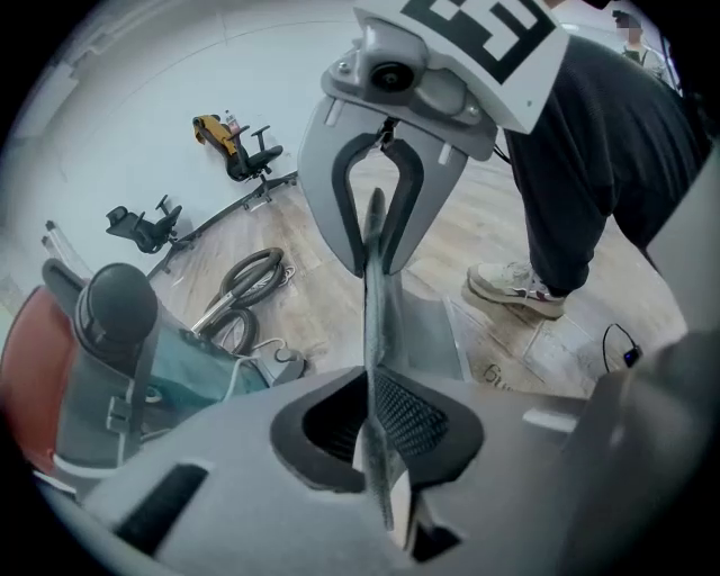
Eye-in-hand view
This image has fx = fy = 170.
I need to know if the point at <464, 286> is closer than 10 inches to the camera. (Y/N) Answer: N
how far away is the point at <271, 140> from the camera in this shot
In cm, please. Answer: I'd say 158.4 centimetres.
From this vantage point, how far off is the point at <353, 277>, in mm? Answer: Roughly 549 millimetres.
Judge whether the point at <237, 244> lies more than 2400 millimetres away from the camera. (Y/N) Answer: N
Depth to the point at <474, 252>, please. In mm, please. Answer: Approximately 496 millimetres.
